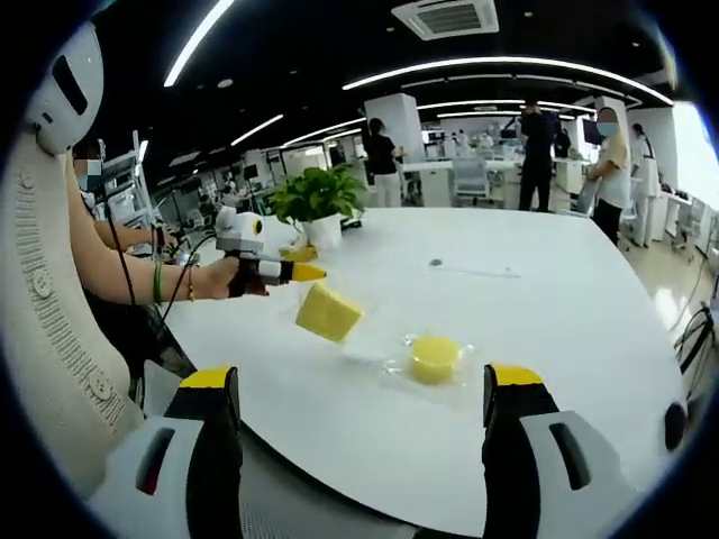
how far is pixel (396, 120) from pixel (536, 288) in real life 5.75 meters
Pixel (412, 120) to pixel (442, 136), how far? 0.91 meters
Which object lies further away from the lens, pixel (536, 288) or pixel (474, 259)? pixel (474, 259)
depth of pixel (442, 136) 5.29 meters
What is the depth value of pixel (427, 370)? 0.33 meters
